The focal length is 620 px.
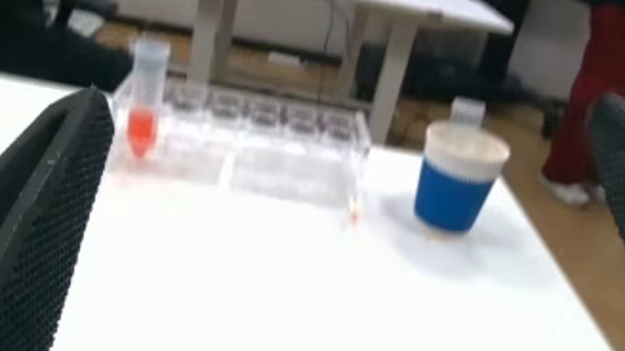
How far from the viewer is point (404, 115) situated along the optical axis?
3.080 metres

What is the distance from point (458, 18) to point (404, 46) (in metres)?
0.197

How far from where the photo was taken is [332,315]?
1.535 ft

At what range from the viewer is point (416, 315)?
489 mm

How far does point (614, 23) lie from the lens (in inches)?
85.15

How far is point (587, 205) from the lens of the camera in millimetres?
2550

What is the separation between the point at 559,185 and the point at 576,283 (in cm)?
64.9

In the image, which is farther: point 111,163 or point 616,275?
point 616,275

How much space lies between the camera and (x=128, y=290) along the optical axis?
442 mm

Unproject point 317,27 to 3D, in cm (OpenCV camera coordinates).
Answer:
(2.8, -86.1, 356.4)

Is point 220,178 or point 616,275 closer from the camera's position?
point 220,178

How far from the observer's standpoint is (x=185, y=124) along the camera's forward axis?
2.028 ft

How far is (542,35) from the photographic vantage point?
3.514m

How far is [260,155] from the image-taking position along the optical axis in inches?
24.26

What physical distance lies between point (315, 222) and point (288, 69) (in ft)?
9.266

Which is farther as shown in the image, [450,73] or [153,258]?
[450,73]

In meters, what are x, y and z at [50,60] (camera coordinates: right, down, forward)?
(-0.465, -0.205, 1.079)

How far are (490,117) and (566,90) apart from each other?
716 mm

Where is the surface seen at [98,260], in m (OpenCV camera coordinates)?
(-0.160, 0.063, 0.464)

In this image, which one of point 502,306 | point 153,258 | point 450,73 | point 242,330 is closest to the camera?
point 242,330

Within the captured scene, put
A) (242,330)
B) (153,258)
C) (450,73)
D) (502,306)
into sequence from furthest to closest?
1. (450,73)
2. (502,306)
3. (153,258)
4. (242,330)

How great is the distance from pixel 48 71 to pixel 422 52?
8.464 ft

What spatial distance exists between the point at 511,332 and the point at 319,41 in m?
3.238
